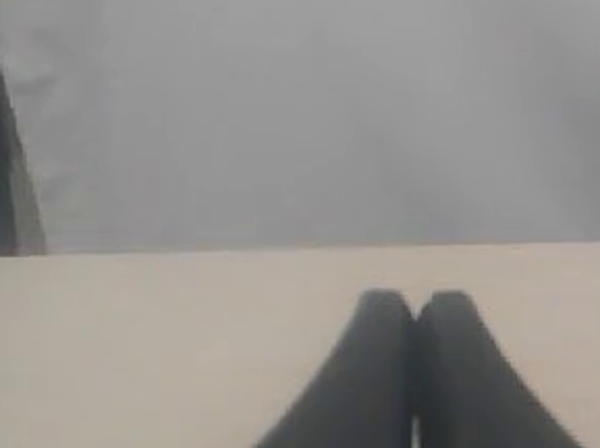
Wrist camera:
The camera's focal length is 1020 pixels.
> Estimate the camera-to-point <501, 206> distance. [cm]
93.7 centimetres
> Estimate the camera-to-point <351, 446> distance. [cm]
8.3 centimetres
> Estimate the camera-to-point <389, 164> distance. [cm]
92.5 centimetres
